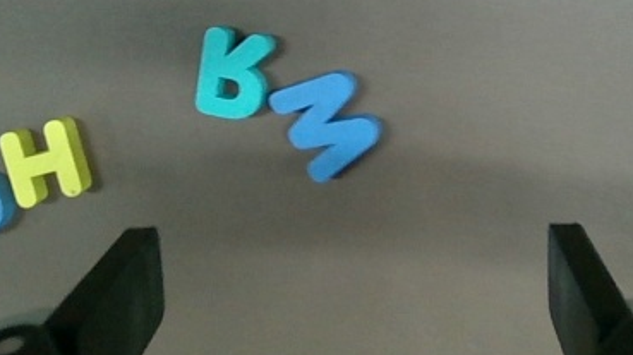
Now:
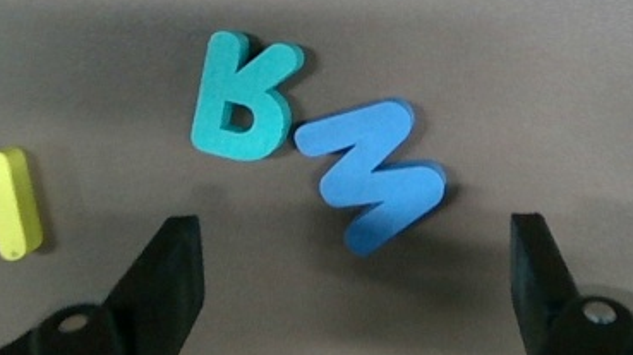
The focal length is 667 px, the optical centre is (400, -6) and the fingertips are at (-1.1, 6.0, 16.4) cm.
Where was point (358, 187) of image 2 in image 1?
[316, 134]
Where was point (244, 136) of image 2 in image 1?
[233, 101]
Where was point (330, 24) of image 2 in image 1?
[293, 18]
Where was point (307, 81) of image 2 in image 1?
[278, 60]
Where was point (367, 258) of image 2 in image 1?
[325, 182]
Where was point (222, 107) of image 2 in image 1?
[216, 81]
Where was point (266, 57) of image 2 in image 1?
[247, 44]
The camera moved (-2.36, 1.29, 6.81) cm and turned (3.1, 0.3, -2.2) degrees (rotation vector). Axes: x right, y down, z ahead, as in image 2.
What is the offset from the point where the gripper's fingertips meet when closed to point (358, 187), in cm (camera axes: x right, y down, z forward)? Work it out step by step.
Match in image 1: (316, 134)
Lens distortion: small
Without the rotation = (316, 134) rotated by (-3.1, -0.3, 2.2) degrees = (305, 169)
Disparity in x = 305 - 358 = -53 px
Pixels from centre = 305 - 400 = -95 px
Depth = (focal length · move right - pixels from centre · move ahead) / disparity = (667 · (-2.36) - (-95) · 6.81) / (-53) = (-1574.12 - (-646.95)) / (-53) = -927.17 / (-53) = 17.5 cm
Right of the camera = (x - centre x) · depth / focal length = (358 - 400) · 17.5 / 667 = -1.1 cm
Down from the camera = (y - centre y) · depth / focal length = (187 - (-6)) · 17.5 / 667 = 5.1 cm
From the fingertips = (right, down, depth) - fingertips = (-1.1, 5.1, 17.5) - (-1.1, 6.0, 16.4) = (0.0, -0.9, 1.1) cm
Between the fingers? maybe
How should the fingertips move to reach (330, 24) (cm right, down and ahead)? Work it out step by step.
Match in image 1: (293, 18)
Lens distortion: small
Without the rotation = (293, 18) rotated by (-3.1, -0.3, 2.2) degrees = (288, 50)
Disparity in x = 288 - 330 = -42 px
Pixels from centre = 288 - 400 = -112 px
Depth = (focal length · move right - pixels from centre · move ahead) / disparity = (667 · (-2.36) - (-112) · 6.81) / (-42) = (-1574.12 - (-762.72)) / (-42) = -811.4 / (-42) = 19.3 cm
Right of the camera = (x - centre x) · depth / focal length = (330 - 400) · 19.3 / 667 = -2.0 cm
Down from the camera = (y - centre y) · depth / focal length = (24 - (-6)) · 19.3 / 667 = 0.9 cm
From the fingertips = (right, down, depth) - fingertips = (-2.0, 0.9, 19.3) - (-1.1, 6.0, 16.4) = (-0.9, -5.1, 2.9) cm
Between the fingers? no
